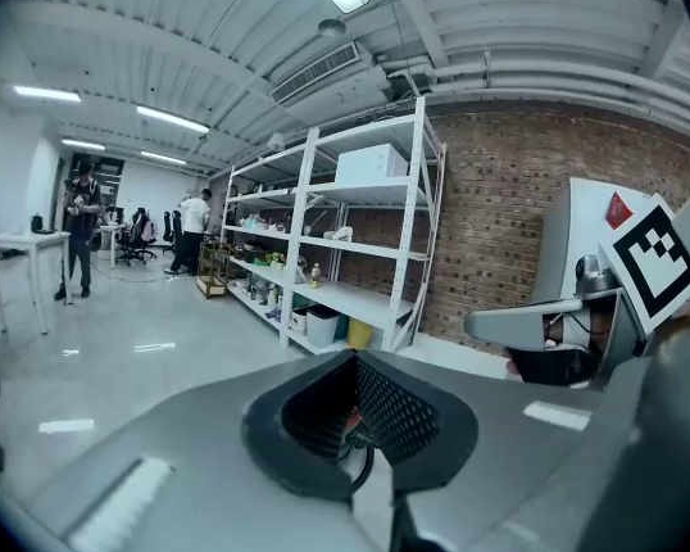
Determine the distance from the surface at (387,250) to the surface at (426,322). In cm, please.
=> About 88.9 cm
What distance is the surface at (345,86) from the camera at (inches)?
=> About 54.2 in
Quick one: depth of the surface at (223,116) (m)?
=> About 2.353 m
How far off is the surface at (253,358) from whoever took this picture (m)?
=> About 1.466 m
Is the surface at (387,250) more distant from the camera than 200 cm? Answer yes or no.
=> No
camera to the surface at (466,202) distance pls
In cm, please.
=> About 131.9 cm
